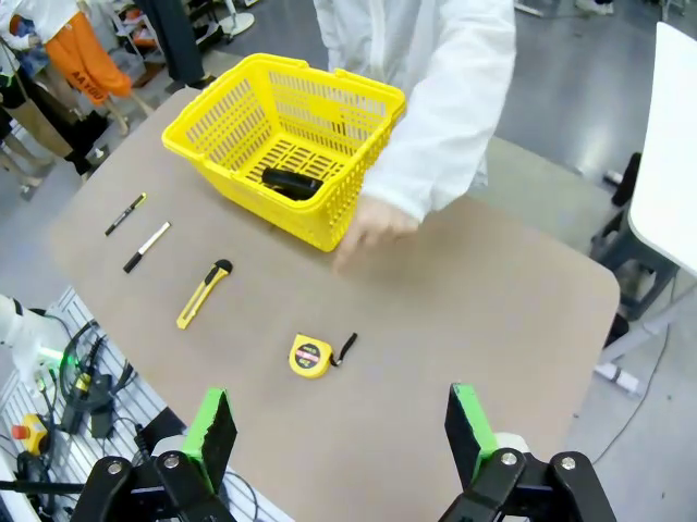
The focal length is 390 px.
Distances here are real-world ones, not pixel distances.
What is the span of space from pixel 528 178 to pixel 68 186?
3.008 meters

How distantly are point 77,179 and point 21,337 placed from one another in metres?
2.211

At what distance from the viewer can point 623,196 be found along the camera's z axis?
1580 mm

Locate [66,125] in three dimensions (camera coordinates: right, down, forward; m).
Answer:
(-1.921, -0.989, 2.088)

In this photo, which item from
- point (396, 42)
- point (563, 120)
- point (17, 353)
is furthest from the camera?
point (563, 120)

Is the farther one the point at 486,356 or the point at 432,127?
the point at 486,356

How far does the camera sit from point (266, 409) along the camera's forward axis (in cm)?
56.1

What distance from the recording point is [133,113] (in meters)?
2.469

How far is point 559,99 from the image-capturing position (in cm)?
200.7

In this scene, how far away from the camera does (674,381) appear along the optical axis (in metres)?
1.200

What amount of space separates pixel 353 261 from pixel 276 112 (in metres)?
0.362

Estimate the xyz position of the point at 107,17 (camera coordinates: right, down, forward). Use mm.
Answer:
(-2383, -2498, 2805)

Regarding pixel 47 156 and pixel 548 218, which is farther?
pixel 47 156

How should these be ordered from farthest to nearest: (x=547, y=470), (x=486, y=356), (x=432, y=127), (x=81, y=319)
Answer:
(x=81, y=319), (x=486, y=356), (x=432, y=127), (x=547, y=470)

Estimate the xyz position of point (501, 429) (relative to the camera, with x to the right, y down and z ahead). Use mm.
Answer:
(215, 223, 497)

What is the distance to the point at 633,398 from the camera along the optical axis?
3.979 feet

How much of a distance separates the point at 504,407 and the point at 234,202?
1.974 feet

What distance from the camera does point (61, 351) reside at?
0.792 meters

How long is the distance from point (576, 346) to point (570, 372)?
0.043 m

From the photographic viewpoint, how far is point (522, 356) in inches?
21.17

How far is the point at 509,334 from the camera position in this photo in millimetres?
556

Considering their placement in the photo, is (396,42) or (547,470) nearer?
(547,470)

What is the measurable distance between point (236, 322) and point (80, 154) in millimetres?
2373
